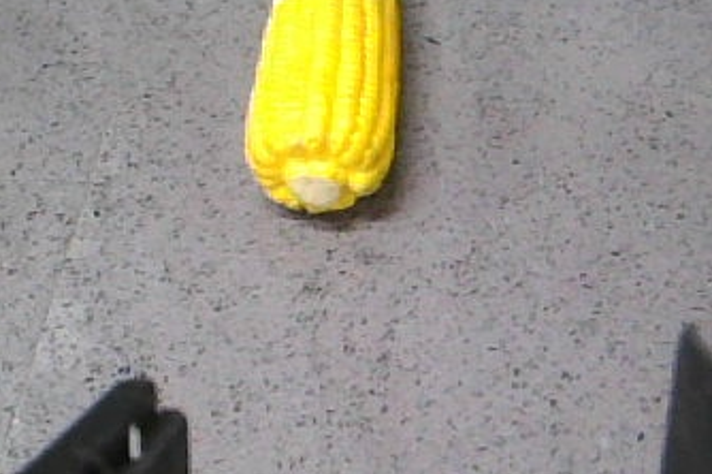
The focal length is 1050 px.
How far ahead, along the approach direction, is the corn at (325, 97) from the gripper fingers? 23.6 cm
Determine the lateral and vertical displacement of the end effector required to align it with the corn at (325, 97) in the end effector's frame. left 3.0 cm, down 3.2 cm
